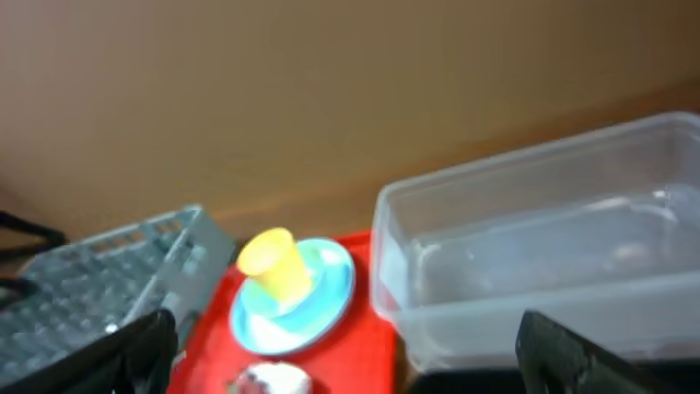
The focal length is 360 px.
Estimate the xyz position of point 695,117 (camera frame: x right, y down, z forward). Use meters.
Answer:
(0.324, -0.073, 0.327)

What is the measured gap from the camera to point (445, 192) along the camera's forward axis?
1.372 feet

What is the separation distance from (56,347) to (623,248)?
2.804ft

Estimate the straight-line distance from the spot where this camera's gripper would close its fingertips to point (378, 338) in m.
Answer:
0.33

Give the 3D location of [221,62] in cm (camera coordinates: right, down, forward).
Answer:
(-21.0, -22.2, 59.1)

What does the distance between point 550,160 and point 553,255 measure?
0.338ft

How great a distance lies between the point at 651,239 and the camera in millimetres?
350

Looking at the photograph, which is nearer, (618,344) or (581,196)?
(618,344)

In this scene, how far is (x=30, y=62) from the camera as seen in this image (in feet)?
2.09

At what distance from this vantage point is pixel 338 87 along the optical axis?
59.4 centimetres

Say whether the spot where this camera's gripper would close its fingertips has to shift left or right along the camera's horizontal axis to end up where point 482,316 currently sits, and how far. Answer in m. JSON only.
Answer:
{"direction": "right", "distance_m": 0.107}

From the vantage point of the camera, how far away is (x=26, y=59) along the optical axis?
634 mm

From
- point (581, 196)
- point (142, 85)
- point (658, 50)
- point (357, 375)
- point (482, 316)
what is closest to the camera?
point (482, 316)

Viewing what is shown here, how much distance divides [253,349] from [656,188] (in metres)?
0.50

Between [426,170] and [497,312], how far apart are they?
0.36 metres

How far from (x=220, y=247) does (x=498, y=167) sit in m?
0.46

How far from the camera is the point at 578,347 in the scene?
72 millimetres

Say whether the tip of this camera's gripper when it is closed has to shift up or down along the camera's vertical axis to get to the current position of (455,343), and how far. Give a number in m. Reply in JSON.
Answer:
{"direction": "down", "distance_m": 0.097}

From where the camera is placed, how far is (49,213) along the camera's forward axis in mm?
892

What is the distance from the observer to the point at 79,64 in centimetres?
62.6

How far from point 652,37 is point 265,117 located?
0.60m

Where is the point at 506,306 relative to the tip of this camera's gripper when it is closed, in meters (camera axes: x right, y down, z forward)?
(0.119, 0.048, 0.168)

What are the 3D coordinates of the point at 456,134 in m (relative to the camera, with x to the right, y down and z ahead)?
(0.193, -0.108, 0.621)

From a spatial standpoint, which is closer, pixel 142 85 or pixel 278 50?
pixel 278 50

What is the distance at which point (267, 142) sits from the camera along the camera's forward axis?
67.9 centimetres

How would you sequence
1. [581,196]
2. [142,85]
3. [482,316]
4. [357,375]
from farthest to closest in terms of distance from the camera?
[142,85] → [581,196] → [357,375] → [482,316]

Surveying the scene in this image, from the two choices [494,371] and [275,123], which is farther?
[275,123]
